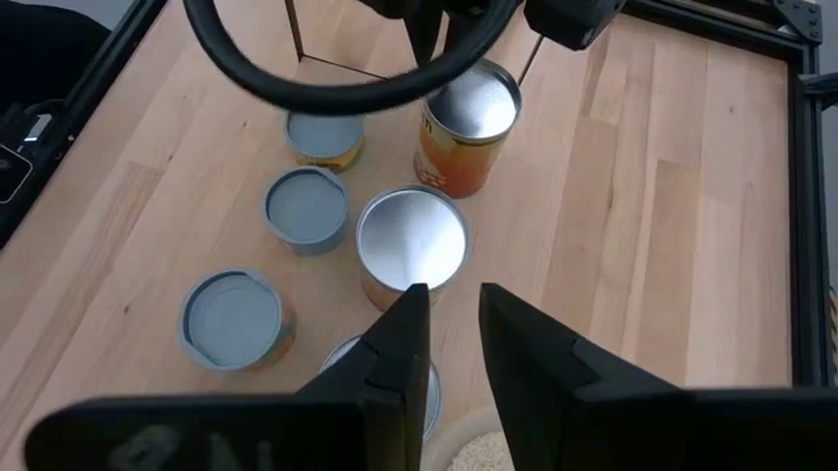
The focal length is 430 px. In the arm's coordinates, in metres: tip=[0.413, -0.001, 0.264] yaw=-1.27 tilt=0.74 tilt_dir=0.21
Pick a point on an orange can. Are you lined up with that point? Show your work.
Orange can: pixel (468, 124)
Going straight down, the gripper lands at: (410, 372)
Gap right in the picture ≈ 0.029 m
Gap up in the picture ≈ 0.149 m
Picture right, in the arm's axes = (cos(yaw), sin(yaw)) = (cos(-1.27), sin(-1.27)) = (0.296, -0.955)
Picture up, in the arm's axes = (-sin(yaw), cos(yaw)) = (0.955, 0.296)
Move = gap right * picture right + gap up * picture up = 0.029 * (0.296, -0.955) + 0.149 * (0.955, 0.296) = (0.151, 0.016) m
Goal = tip + move = (0.413, -0.001) + (0.151, 0.016) = (0.564, 0.015) m
Distance to move = sqrt(0.151^2 + 0.016^2) = 0.152 m
Lined up (within 0.02 m)? 0.152 >= 0.02, so no
